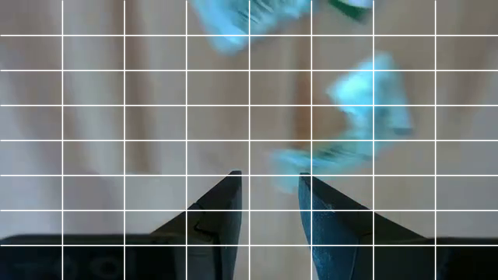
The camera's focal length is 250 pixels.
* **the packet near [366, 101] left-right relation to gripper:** right
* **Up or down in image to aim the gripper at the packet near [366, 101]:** up
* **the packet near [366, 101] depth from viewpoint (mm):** 156
